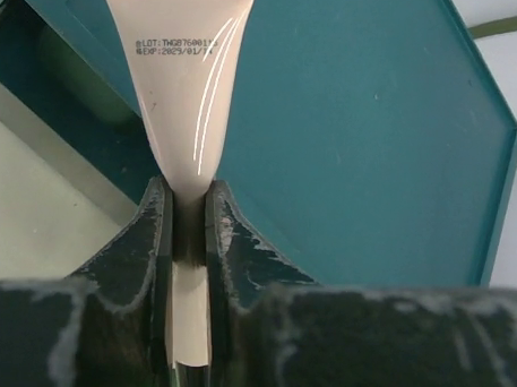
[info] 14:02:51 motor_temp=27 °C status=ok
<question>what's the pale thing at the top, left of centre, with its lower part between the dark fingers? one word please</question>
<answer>tube</answer>
<question>sideways offset the teal drawer box seen at (368, 106) vs gripper</question>
<answer>9.4 centimetres right.</answer>
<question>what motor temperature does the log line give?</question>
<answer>27 °C</answer>
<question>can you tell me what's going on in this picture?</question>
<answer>a dark gripper is pinching a shiny beige tube above a teal box-like object with a pale surface beside it.</answer>
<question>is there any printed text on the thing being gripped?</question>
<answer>yes, there is</answer>
<question>After going 2 centimetres forward, am I still short of the beige squeeze tube seen at (187, 72)? (yes/no)</question>
<answer>No.</answer>
<question>Relative to my fingertips, how far to the side is the beige squeeze tube seen at (187, 72)?</question>
<answer>0.1 centimetres left.</answer>
